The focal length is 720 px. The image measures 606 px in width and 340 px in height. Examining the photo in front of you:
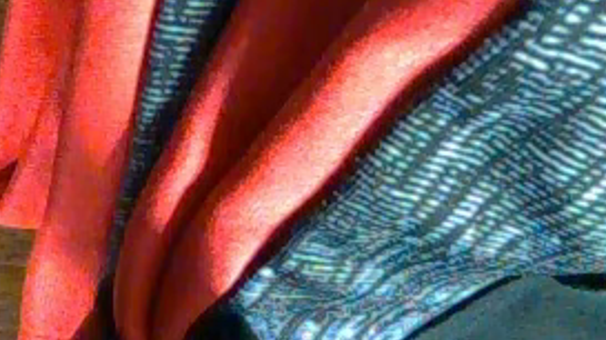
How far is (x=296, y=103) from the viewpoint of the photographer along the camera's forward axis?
9.1 cm

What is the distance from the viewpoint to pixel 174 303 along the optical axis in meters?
0.09

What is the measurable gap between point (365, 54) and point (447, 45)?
0.01 metres

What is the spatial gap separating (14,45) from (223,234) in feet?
0.12

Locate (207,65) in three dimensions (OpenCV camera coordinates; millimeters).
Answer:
(-12, -13, 88)

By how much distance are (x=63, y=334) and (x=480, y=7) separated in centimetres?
7.0

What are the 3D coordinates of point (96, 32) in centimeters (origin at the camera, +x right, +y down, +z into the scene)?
(-2.4, -1.6, 8.0)

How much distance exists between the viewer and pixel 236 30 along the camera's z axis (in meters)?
0.09

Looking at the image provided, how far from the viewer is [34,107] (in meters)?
0.09

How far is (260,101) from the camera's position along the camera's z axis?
0.296 ft

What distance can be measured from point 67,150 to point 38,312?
0.03 meters

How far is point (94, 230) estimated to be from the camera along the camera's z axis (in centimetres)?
9.2

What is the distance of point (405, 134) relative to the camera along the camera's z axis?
9.7 cm

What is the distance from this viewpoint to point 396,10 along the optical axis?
8.8 cm

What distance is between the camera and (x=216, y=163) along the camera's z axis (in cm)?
9.1

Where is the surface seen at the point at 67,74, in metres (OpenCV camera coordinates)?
(-0.028, -0.011, 0.084)

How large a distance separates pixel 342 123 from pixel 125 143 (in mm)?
27
